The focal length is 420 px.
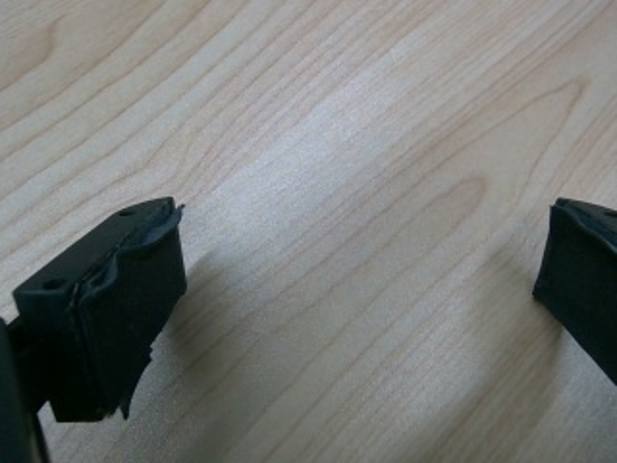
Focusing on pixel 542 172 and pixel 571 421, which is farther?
pixel 542 172

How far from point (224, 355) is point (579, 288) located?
75 mm

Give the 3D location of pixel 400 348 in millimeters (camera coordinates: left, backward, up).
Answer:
(-21, -94, -27)

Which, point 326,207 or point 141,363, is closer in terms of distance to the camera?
point 141,363

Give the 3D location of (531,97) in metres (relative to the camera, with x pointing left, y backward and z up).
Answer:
(-0.066, -0.119, 0.040)

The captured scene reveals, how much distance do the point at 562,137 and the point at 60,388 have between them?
0.129 m

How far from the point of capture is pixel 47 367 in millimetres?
63

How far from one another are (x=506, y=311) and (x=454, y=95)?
64 mm

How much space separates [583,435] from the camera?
85 millimetres

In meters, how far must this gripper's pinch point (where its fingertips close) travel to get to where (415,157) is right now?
0.026

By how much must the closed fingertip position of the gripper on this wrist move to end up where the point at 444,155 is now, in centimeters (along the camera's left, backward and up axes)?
(-2.1, -0.2, 2.3)

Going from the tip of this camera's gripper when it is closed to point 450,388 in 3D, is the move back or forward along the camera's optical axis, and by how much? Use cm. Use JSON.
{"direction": "back", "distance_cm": 2.1}

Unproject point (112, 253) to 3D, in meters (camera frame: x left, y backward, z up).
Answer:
(0.032, -0.071, -0.004)

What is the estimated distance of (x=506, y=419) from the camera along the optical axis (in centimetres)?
8.7

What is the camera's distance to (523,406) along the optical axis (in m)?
0.088

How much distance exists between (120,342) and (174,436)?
0.104ft

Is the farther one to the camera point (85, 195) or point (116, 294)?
point (85, 195)

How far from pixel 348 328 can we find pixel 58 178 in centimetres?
8.6

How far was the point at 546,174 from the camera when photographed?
0.359 feet

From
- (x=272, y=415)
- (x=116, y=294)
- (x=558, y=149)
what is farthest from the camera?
(x=558, y=149)

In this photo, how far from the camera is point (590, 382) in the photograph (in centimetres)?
8.9

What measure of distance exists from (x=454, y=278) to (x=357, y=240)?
0.025 meters

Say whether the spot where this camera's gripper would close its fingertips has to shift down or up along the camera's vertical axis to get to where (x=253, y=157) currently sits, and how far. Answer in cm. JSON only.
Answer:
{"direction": "up", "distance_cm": 2.2}

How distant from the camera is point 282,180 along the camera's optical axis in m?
0.112

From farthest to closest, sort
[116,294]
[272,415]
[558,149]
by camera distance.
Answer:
[558,149]
[272,415]
[116,294]

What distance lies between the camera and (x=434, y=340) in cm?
9.4

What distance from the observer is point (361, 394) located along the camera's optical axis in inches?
3.57
